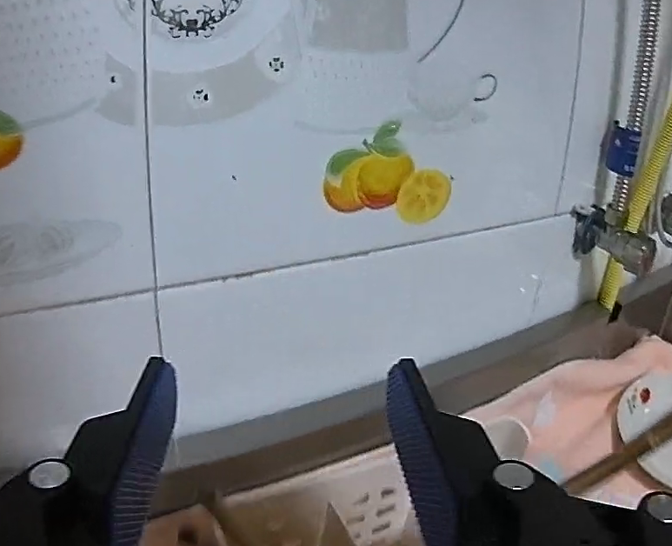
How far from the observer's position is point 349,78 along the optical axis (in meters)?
0.282

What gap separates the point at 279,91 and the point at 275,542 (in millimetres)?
247

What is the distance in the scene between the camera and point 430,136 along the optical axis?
32.8cm

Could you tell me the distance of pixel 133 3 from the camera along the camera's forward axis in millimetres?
208

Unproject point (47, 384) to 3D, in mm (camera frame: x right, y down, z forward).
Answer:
(-160, 66, 266)

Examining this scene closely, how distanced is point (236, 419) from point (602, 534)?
0.300m

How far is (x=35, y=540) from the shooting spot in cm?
6.1

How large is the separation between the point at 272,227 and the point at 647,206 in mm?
426

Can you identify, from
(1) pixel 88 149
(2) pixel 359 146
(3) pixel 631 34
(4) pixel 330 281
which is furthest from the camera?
(3) pixel 631 34

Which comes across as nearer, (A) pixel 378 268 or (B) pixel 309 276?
(B) pixel 309 276

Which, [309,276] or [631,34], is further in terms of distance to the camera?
[631,34]

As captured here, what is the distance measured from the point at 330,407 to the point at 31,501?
0.314m

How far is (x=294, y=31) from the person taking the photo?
9.99 inches

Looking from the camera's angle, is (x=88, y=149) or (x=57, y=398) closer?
(x=88, y=149)

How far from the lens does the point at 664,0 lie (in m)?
0.410

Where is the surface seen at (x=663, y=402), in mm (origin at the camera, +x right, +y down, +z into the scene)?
(380, 154, 522)

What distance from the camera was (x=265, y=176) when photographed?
282mm

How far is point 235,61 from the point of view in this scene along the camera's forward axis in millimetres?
246

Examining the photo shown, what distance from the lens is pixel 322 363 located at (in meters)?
0.362

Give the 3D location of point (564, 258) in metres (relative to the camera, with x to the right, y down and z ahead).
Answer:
(0.214, -0.011, 0.470)

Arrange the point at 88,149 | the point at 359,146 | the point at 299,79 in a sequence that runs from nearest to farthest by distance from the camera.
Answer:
the point at 88,149
the point at 299,79
the point at 359,146

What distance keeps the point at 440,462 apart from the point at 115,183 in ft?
0.694

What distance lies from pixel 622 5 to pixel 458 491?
0.463 meters
